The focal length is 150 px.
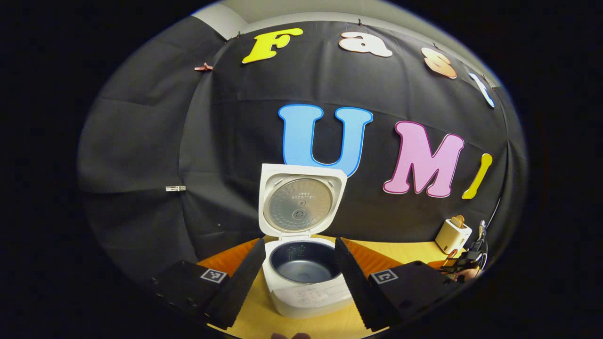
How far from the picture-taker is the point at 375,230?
0.572 meters

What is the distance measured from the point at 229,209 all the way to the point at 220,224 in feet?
0.392

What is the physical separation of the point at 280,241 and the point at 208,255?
562 millimetres

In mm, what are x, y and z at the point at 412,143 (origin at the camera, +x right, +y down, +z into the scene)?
(394, -117, 417)

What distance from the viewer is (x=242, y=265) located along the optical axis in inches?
3.35

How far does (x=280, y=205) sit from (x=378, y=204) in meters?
0.389

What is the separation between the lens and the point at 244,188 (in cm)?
65.1

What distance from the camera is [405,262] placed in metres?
0.430

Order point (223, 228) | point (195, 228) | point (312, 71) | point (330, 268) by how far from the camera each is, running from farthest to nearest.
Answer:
point (223, 228), point (195, 228), point (312, 71), point (330, 268)

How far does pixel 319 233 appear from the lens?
0.655m

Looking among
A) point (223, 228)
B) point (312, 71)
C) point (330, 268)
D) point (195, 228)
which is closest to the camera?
point (330, 268)

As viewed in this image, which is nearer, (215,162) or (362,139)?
(362,139)

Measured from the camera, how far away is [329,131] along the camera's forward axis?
501 millimetres

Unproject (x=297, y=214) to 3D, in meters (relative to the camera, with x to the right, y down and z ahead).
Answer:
(-0.010, 0.140, 0.422)

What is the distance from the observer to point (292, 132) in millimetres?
532

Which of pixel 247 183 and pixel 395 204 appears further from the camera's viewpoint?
pixel 247 183

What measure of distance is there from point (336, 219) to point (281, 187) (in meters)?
0.356

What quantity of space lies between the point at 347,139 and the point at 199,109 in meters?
0.697

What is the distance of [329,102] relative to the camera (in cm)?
47.5

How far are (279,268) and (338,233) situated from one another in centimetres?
34.6

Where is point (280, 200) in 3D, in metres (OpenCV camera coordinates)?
(-0.054, 0.083, 0.384)

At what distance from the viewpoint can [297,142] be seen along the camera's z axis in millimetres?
539

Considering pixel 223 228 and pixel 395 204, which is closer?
pixel 395 204
